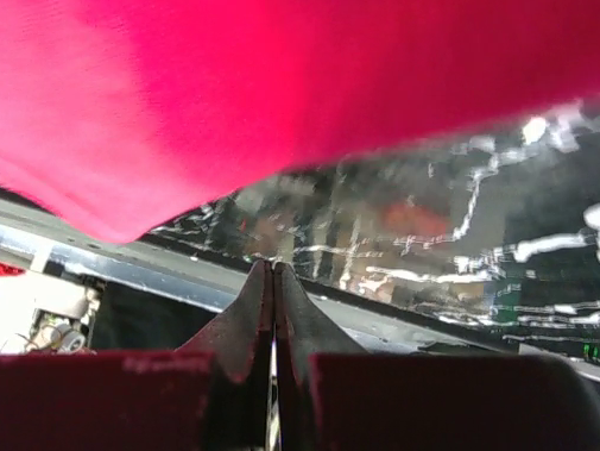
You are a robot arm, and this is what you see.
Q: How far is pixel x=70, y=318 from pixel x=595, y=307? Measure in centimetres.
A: Roughly 100.6 centimetres in a straight line.
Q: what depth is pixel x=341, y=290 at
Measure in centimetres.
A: 27.0 centimetres or so.
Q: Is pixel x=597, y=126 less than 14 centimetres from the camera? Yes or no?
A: Yes.
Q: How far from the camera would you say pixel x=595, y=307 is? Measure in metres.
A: 0.157 metres from the camera.
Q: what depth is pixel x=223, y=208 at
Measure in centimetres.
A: 16.0 centimetres, roughly.
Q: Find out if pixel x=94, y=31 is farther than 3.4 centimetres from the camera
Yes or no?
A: Yes.
